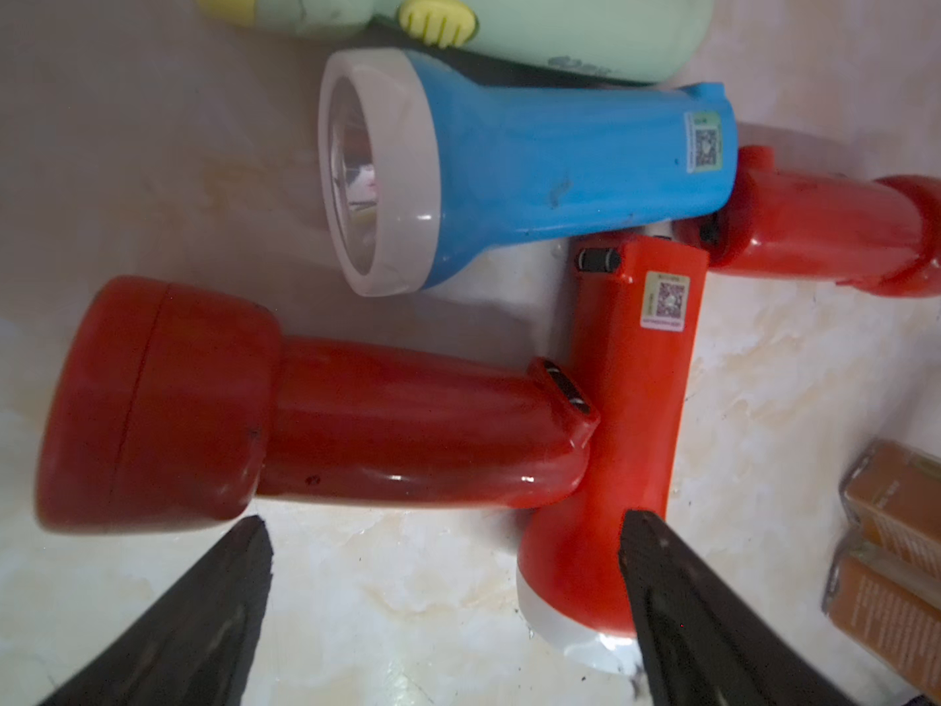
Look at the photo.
**How far sideways must you move the gripper to be aligned with the red flashlight near [201, 413]?
(A) 0.042 m to the left (B) 0.042 m to the right**
(A) 0.042 m to the left

**Where is the red flashlight near [201, 413] vertically relative to where my hand is pointing, in the wrist camera image?
(A) 0.036 m down (B) 0.036 m up**
(B) 0.036 m up

**How far away from the viewer does the red flashlight near [201, 413] sit?
(A) 0.077 m (B) 0.359 m (C) 0.166 m**
(A) 0.077 m

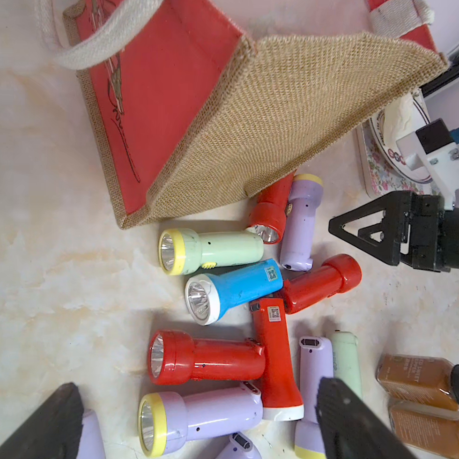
**How far sideways must you move the gripper to be aligned with the bag near [213, 108]? Report lengths in m.**
0.009 m to the right

**Where is the bag near [213, 108] vertically relative to where my hand is pointing, in the wrist camera image?
(A) 0.065 m down (B) 0.065 m up**
(B) 0.065 m up

**How far away from the viewer does the red flashlight near [335, 277] sit?
(A) 0.732 m (B) 0.123 m (C) 0.404 m (D) 0.223 m**
(C) 0.404 m

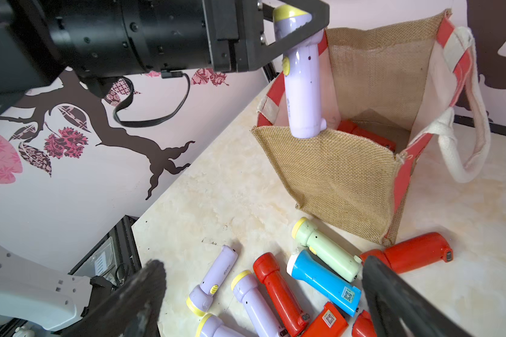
**How far sideways must you move the gripper to be aligned with the pale green flashlight near [346, 264]?
(A) 0.133 m to the right (B) 0.133 m to the left**
(A) 0.133 m to the right

**Where is the lilac flashlight near [263, 326] vertically relative to where my hand is pointing, in the wrist camera image?
(A) 0.289 m up (B) 0.289 m down**
(B) 0.289 m down

**How far away from the viewer does the pale green flashlight near [346, 264] sit?
(A) 0.329 m (B) 0.634 m (C) 0.171 m**
(A) 0.329 m

